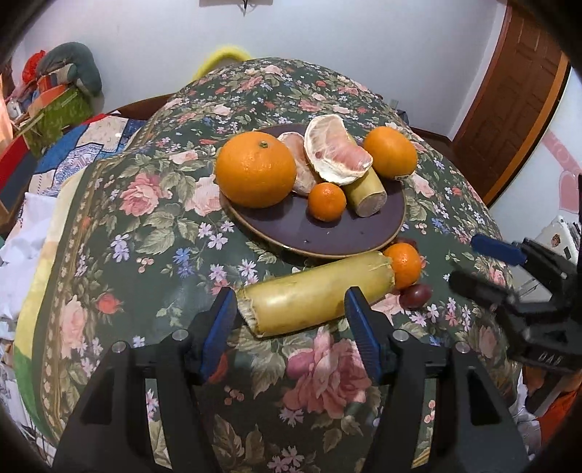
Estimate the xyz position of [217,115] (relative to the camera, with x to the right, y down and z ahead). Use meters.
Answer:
(-0.132, -0.212, 0.343)

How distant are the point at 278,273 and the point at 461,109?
2449 mm

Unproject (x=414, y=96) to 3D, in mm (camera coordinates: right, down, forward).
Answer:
(1016, -1140, 1382)

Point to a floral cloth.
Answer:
(146, 226)

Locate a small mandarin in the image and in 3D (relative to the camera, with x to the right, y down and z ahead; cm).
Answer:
(326, 202), at (2.9, -2.6, 18.2)

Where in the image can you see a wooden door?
[509,102]

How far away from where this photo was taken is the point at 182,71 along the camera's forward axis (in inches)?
38.26

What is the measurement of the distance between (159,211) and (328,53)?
1.49m

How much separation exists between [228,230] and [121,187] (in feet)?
0.43

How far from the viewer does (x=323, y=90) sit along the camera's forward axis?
0.47m

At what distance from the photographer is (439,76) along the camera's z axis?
1190 millimetres

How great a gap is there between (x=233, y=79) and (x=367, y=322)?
0.58m

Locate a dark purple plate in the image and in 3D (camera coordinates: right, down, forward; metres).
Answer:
[327,233], at (0.032, -0.001, 0.193)

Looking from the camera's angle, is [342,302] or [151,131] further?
[151,131]

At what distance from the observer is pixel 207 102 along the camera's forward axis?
41.3 cm

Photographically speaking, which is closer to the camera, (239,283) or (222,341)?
(222,341)

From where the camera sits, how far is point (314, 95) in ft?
1.48

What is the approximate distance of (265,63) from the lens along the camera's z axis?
17.99 inches

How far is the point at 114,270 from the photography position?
135 mm

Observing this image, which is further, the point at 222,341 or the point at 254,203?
the point at 254,203

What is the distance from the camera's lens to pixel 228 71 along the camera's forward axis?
454 millimetres
